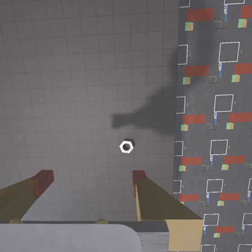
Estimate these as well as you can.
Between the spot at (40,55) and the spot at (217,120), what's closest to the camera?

the spot at (40,55)

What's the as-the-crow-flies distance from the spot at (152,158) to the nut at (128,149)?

1.8 inches

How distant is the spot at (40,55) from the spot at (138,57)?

5.6 inches

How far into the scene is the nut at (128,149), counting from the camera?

8.7 inches

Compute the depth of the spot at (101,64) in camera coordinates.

7.9 inches

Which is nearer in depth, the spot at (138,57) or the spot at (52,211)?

the spot at (138,57)

